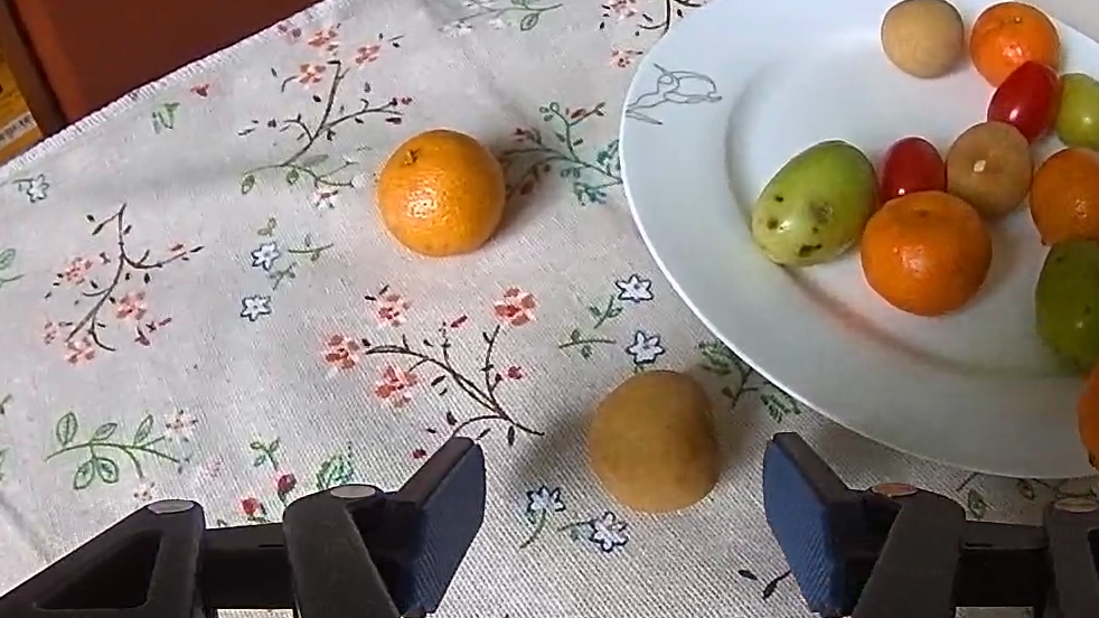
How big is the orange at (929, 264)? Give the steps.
True size: about 3.0 cm
Edges: (906, 195), (946, 312)
Apparent size = sqrt((946 - 906)^2 + (312 - 195)^2) = 124 px
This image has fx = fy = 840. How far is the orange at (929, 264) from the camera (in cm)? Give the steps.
Distance from the camera = focal length * true size / apparent size = 840 * 3.0 / 124 = 20.3 cm
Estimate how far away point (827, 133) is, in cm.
25.0
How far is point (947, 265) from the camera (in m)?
0.189
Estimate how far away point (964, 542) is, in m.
0.091
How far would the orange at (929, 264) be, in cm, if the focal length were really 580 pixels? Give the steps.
Distance from the camera = focal length * true size / apparent size = 580 * 3.0 / 124 = 14.0 cm
